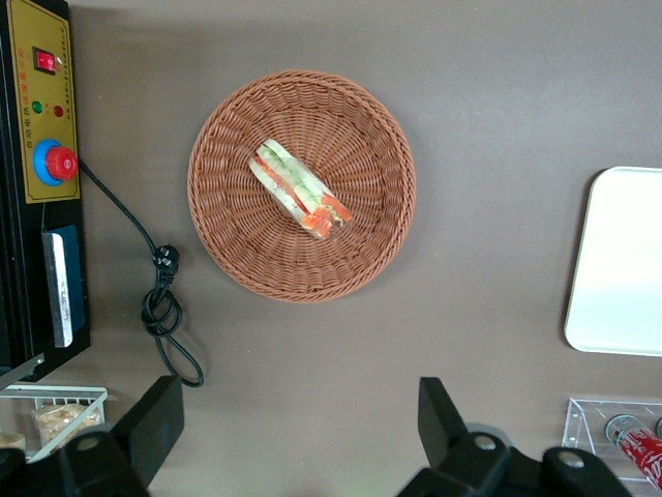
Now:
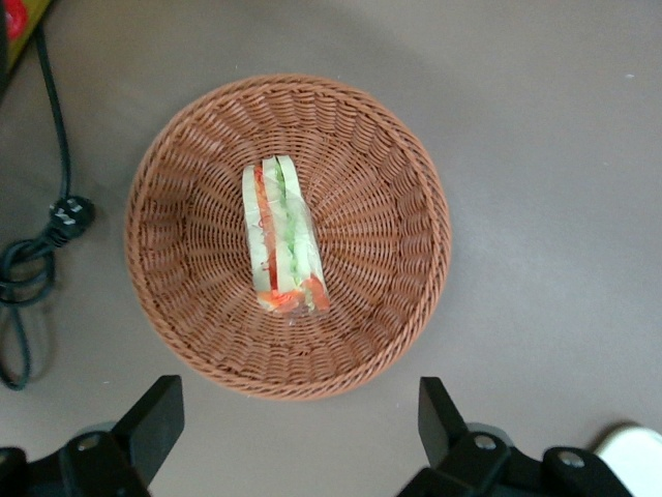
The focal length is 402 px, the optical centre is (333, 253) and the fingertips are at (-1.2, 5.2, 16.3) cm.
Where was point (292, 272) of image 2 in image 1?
[311, 197]
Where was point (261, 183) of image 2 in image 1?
[264, 164]
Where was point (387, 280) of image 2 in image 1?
[378, 177]
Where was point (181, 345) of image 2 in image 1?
[278, 292]
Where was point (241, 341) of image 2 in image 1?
[313, 272]
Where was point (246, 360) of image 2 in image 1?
[323, 280]
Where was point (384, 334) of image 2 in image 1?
[395, 210]
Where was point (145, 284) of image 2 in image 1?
[235, 268]
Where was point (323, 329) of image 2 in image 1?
[358, 233]
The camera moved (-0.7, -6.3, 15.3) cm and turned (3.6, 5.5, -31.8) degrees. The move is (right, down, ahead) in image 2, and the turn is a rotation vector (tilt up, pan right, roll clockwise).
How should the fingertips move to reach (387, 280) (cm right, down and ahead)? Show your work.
Match in image 1: (378, 177)
Lens distortion: small
Corrected for the turn = (378, 177) rotated by (-3.6, -5.5, 31.8) degrees = (367, 226)
Disparity in y = 226 - 280 = -54 px
Pixels from centre = 226 - 253 = -27 px
Depth = (focal length * move down - pixels from centre * move ahead) / disparity = (402 * (-6.3) - (-27) * 15.3) / (-54) = (-2532.6 - (-413.1)) / (-54) = -2119.5 / (-54) = 39.2 cm
Right of the camera = (x - centre x) * depth / focal length = (387 - 333) * 39.2 / 402 = 5.3 cm
Down from the camera = (y - centre y) * depth / focal length = (280 - 253) * 39.2 / 402 = 2.6 cm
Offset = (right, down, depth) - fingertips = (5.3, 2.6, 39.2) - (-1.2, 5.2, 16.3) = (6.5, -2.6, 22.9) cm
Is that point where the fingertips would close? no
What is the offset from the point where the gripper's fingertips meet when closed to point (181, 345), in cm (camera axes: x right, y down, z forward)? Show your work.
Match in image 1: (278, 292)
Lens distortion: small
Corrected for the turn = (278, 292) rotated by (-3.6, -5.5, 31.8) degrees = (220, 271)
Disparity in y = 271 - 345 = -74 px
Pixels from centre = 271 - 253 = 18 px
Depth = (focal length * move down - pixels from centre * move ahead) / disparity = (402 * (-6.3) - 18 * 15.3) / (-74) = (-2532.6 - 275.4) / (-74) = -2808 / (-74) = 37.9 cm
Right of the camera = (x - centre x) * depth / focal length = (181 - 333) * 37.9 / 402 = -14.3 cm
Down from the camera = (y - centre y) * depth / focal length = (345 - 253) * 37.9 / 402 = 8.7 cm
Offset = (right, down, depth) - fingertips = (-14.3, 8.7, 37.9) - (-1.2, 5.2, 16.3) = (-13.1, 3.5, 21.6) cm
Is that point where the fingertips would close? no
